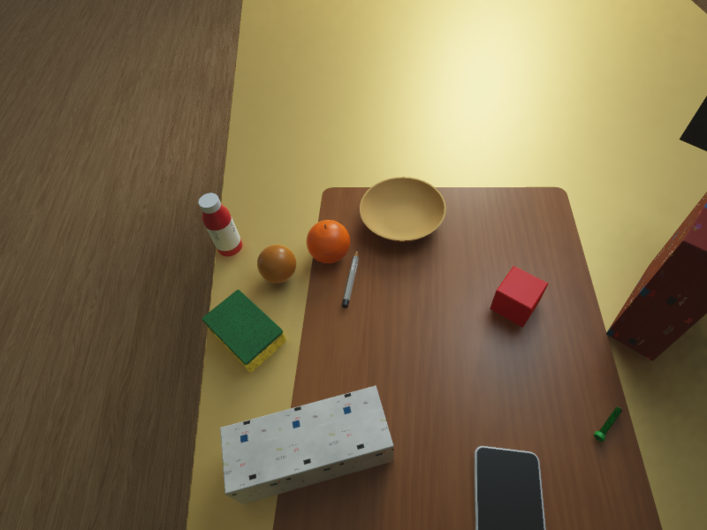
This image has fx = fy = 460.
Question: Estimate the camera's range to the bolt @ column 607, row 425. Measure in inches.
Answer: Approximately 21.9 inches.

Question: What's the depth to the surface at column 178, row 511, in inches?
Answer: The camera is 49.4 inches from the surface at column 178, row 511.

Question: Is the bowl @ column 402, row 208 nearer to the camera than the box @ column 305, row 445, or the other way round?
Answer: Looks like the box.

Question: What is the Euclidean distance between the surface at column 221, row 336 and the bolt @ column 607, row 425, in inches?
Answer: Approximately 20.2 inches.

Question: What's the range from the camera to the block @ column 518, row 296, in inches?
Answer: About 24.5 inches from the camera.

